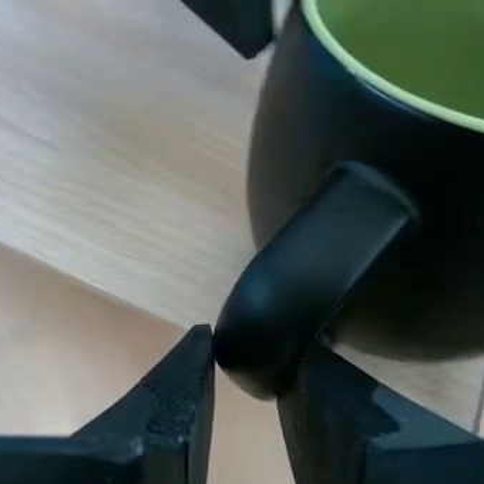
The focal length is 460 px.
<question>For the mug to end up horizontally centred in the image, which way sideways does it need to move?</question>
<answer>Left.</answer>
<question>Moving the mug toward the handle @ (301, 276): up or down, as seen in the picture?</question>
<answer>Down.</answer>
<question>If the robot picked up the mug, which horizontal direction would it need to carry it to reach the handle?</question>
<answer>Left.</answer>
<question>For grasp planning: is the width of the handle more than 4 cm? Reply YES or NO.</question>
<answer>NO.</answer>
